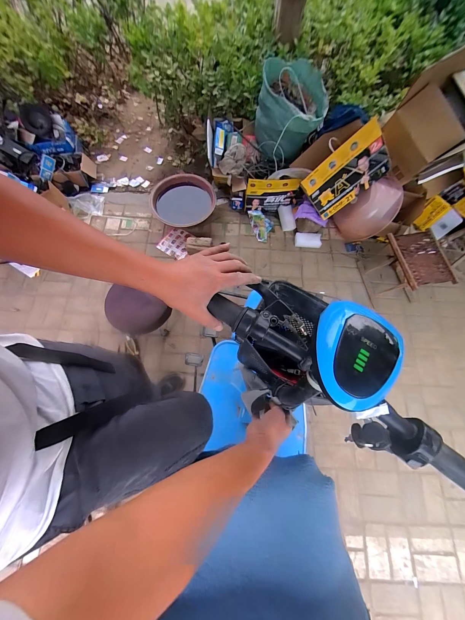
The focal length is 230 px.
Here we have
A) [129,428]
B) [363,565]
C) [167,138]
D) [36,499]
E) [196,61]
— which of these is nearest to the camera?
[36,499]

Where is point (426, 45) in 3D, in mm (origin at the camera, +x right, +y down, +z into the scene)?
(1258, -1717, 1479)

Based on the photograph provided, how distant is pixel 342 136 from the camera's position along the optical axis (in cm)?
119.2

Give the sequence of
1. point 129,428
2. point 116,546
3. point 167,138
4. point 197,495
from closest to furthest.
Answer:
point 116,546, point 197,495, point 129,428, point 167,138

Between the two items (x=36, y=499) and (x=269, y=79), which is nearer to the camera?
(x=36, y=499)

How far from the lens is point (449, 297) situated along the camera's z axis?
132.3cm

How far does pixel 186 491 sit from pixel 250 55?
2.372 m

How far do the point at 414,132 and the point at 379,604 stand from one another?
6.906 ft

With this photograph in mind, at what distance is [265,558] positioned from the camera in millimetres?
512

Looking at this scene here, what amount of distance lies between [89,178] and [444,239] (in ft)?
7.491

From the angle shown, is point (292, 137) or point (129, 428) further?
point (292, 137)

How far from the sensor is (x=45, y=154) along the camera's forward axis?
4.891 feet

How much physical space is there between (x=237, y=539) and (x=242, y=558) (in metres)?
0.037

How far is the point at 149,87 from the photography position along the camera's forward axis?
4.701 ft

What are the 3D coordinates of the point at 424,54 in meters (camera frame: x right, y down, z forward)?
(1.227, -1.631, 1.457)

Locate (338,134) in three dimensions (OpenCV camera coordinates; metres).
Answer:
(0.560, -0.929, 1.205)

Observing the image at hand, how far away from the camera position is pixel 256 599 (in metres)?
0.484

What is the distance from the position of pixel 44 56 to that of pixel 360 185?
189.6cm

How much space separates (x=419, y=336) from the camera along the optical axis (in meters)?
1.225

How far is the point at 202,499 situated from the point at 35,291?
5.089 feet

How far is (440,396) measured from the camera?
3.895 ft

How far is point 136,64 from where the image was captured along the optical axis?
1509 millimetres
